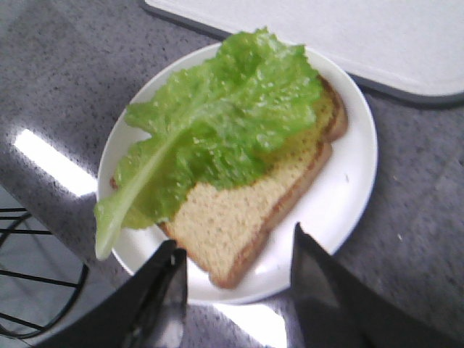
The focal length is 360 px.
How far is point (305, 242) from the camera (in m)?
0.105
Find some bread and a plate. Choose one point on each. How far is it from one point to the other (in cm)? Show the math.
Bread: pixel (222, 226), depth ~ 20.6 cm
Plate: pixel (329, 210), depth ~ 20.3 cm
Offset in the image plane ~ 6.1 cm
Depth offset = 20.6 - 20.3 = 0.3 cm
Distance = sqrt(offset in the image plane**2 + depth offset**2) = sqrt(6.1**2 + 0.3**2) = 6.1 cm
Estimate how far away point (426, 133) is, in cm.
21.2
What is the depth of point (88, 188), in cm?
28.0
